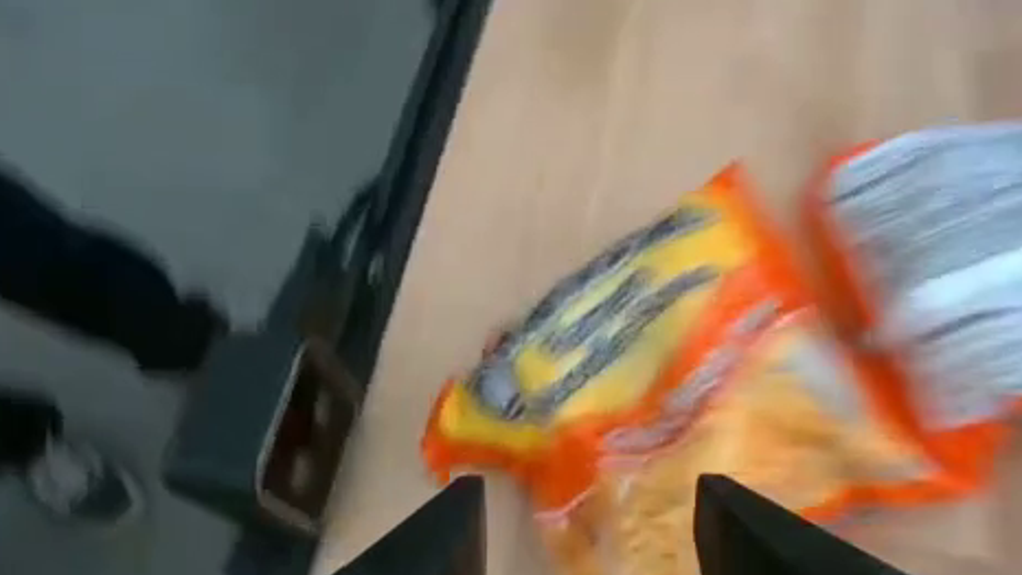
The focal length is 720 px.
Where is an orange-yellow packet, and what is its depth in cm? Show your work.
Location: (672, 374)
Endpoints: (544, 540), (830, 336)
Size in the image = √((830 - 544)² + (540 - 336)²) = 351 px
Real size ≈ 9.7 cm
Distance = focal length × real size / size in the image = 720 × 9.7 / 351 = 19.9 cm
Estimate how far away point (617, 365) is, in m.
0.197
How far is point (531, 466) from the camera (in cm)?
20.3
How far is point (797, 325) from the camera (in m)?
0.196
